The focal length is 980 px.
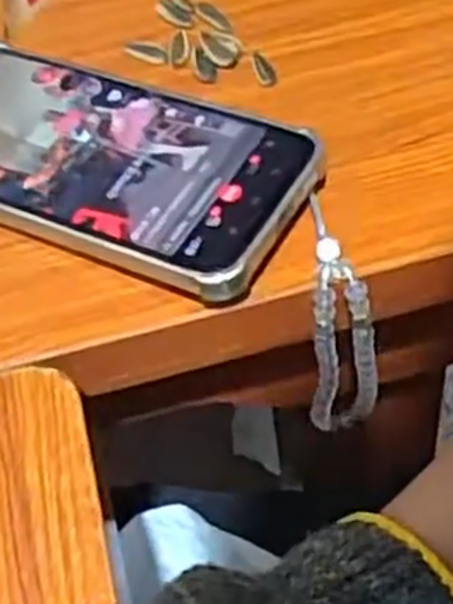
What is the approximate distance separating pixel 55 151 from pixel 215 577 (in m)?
0.21

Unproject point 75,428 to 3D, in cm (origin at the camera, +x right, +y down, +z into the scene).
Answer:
(-5.0, 4.2, 33.0)

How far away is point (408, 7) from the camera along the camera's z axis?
446 mm

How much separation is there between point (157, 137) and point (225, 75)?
0.06 metres

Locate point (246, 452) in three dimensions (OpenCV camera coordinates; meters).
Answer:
(0.011, 0.083, 0.538)

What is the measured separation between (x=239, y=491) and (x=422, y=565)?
1.035ft

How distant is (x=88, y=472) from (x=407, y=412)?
0.24 metres

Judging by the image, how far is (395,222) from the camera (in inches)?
14.60

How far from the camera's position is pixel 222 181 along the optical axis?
14.45 inches

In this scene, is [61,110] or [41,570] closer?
[41,570]

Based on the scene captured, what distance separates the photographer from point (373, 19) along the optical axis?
44.5cm

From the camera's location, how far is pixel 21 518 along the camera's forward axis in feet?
1.03

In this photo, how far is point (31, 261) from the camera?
0.38 metres

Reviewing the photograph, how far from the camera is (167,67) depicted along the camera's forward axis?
0.44m

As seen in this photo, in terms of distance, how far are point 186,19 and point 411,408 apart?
0.23m

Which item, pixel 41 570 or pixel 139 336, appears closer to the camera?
pixel 41 570

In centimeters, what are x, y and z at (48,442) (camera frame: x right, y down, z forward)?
(-5.8, 4.7, 32.9)

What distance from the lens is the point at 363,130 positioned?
1.329 ft

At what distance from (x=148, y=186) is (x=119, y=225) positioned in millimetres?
22

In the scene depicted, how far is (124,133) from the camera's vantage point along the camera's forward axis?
391mm

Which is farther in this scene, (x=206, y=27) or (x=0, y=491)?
(x=206, y=27)

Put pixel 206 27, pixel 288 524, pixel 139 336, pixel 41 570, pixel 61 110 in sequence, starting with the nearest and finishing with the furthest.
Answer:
1. pixel 41 570
2. pixel 139 336
3. pixel 61 110
4. pixel 206 27
5. pixel 288 524

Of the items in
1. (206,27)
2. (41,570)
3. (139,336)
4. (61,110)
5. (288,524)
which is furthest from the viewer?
(288,524)
